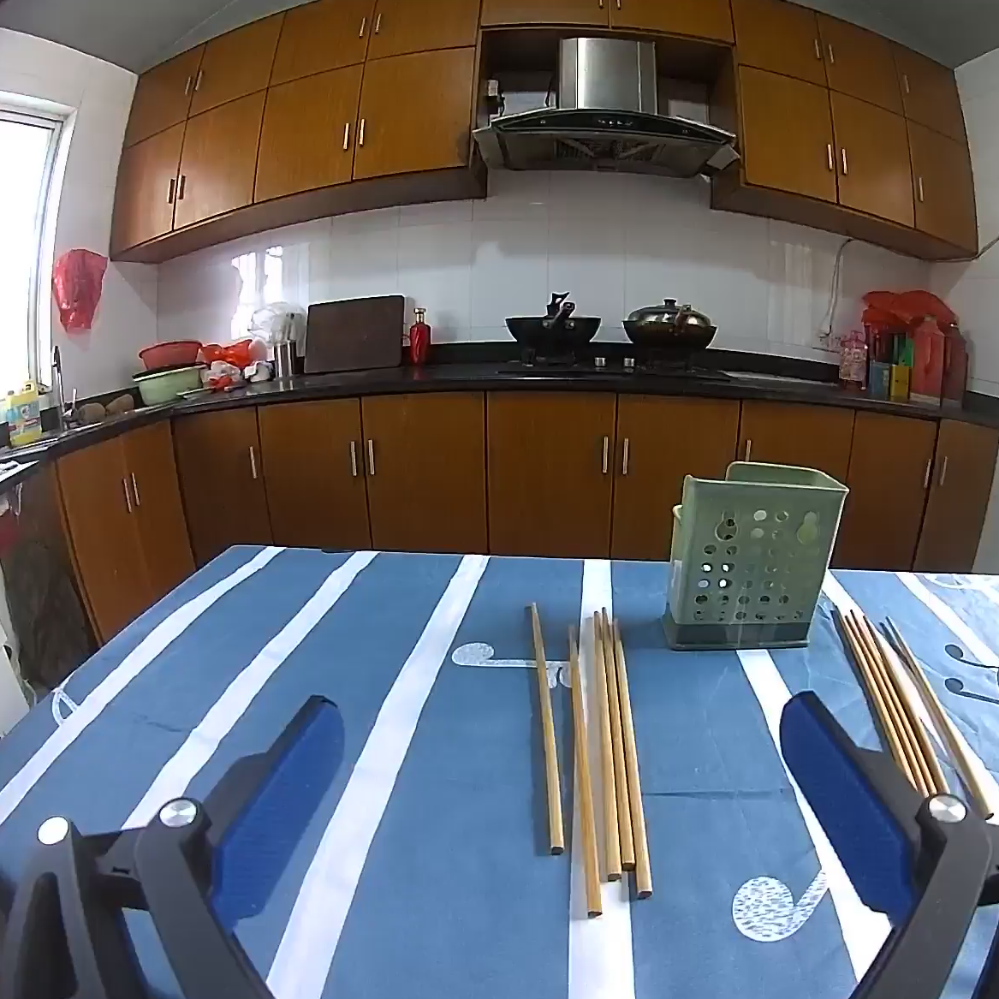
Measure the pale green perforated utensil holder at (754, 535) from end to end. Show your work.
Physical size ≈ 15.7 cm
Endpoints: (746, 648), (763, 464)
Size in pixels = √((763 - 746)² + (648 - 464)²) = 185 px
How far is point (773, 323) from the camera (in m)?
1.92
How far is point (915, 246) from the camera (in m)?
1.59
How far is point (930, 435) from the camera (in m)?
1.51
